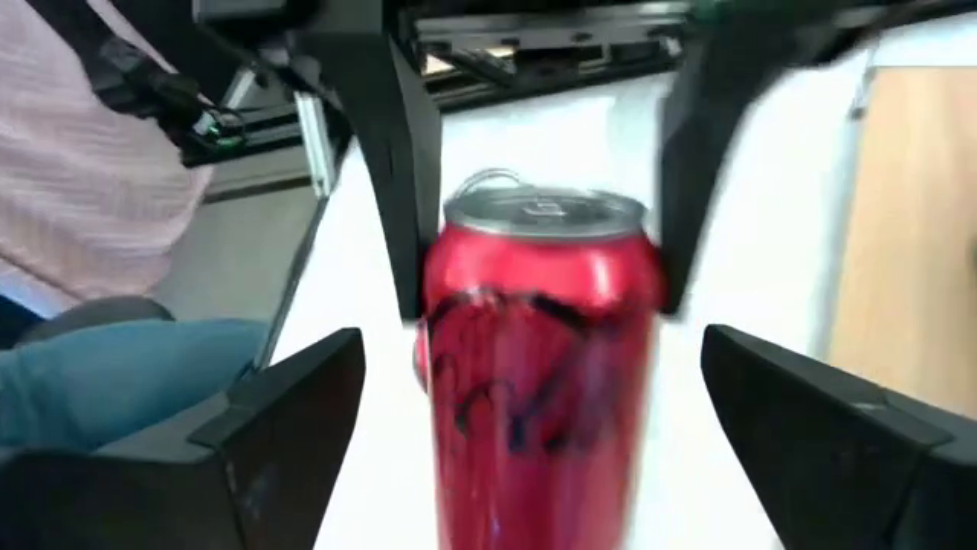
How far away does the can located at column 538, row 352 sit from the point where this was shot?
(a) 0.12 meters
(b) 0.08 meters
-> a
